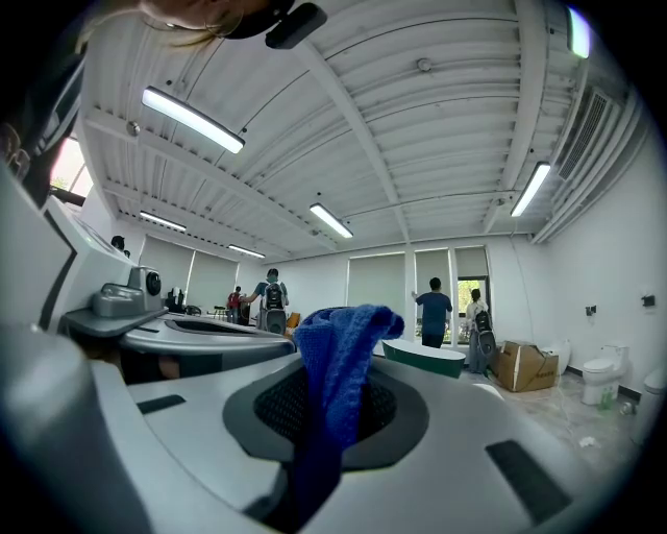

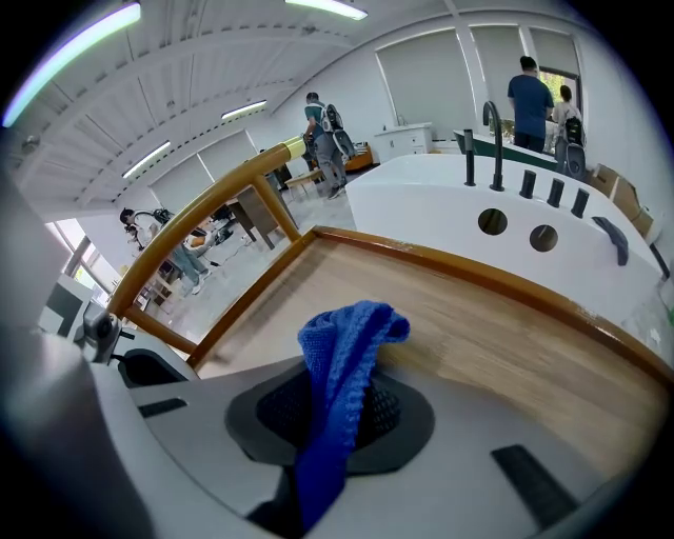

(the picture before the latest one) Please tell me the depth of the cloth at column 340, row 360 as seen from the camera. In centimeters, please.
7 cm
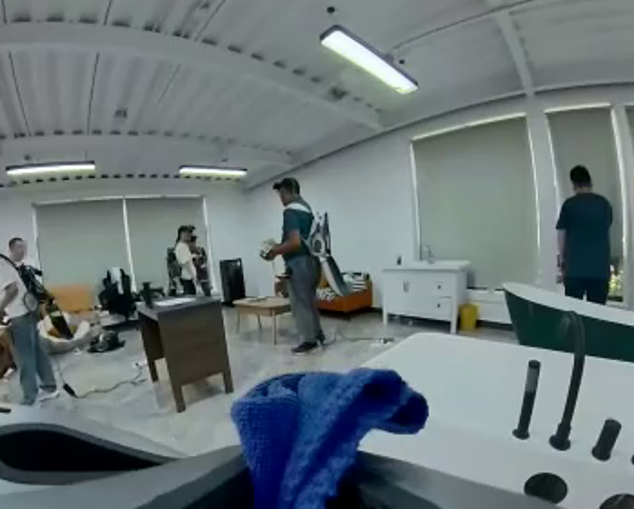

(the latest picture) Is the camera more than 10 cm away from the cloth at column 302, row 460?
Nope
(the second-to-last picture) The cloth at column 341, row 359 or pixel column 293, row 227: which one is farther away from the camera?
Pixel column 293, row 227
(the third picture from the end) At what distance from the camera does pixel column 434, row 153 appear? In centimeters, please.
144 cm
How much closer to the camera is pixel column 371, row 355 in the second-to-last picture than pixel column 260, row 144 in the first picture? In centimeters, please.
144 cm
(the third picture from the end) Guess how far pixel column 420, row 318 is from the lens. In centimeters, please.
328 cm
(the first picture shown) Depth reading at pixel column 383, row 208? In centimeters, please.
239 cm
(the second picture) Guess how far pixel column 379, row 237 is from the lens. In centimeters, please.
16 cm
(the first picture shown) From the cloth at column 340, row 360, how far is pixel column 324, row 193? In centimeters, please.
273 cm
